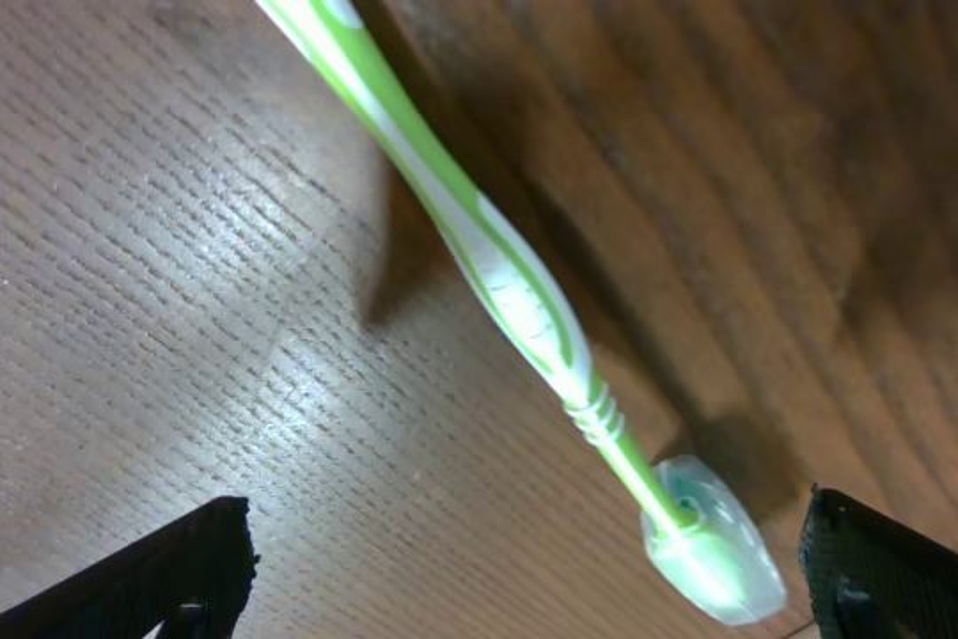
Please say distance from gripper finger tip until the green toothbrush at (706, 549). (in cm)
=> ~4.7 cm
